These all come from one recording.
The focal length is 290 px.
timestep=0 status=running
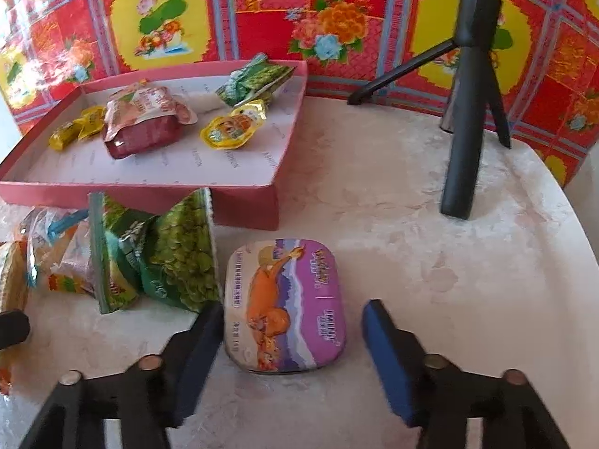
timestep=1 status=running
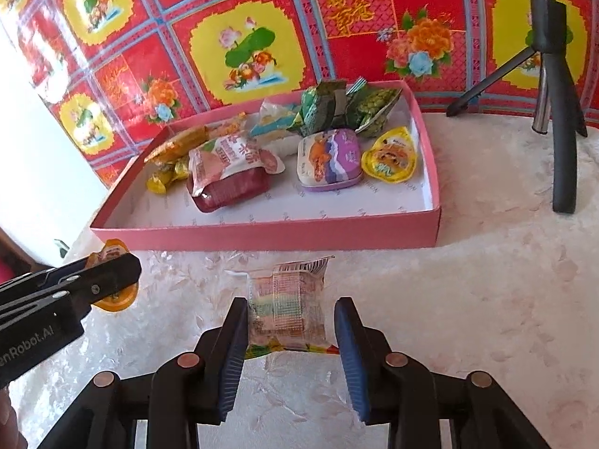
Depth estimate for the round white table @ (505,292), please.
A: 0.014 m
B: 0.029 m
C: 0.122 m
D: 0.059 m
C
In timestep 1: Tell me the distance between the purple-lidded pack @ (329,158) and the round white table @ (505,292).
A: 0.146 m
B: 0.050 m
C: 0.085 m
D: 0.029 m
A
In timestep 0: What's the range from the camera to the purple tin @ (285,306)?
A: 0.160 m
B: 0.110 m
B
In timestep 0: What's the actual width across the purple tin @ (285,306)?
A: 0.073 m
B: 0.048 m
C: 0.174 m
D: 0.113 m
B
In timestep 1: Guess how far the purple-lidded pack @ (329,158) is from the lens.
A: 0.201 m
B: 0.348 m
A
